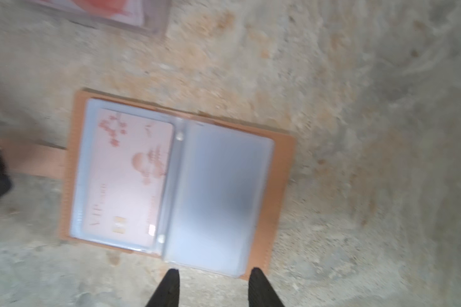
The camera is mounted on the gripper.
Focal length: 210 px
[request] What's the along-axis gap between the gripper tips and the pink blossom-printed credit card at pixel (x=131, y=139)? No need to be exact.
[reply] about 8 cm
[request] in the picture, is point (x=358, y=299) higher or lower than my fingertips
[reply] lower
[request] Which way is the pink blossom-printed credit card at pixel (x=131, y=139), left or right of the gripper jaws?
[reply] left
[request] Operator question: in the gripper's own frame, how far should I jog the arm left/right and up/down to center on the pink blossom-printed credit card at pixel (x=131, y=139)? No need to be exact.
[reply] left: 6 cm / up: 3 cm
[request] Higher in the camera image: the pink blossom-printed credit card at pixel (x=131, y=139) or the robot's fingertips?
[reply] the pink blossom-printed credit card at pixel (x=131, y=139)
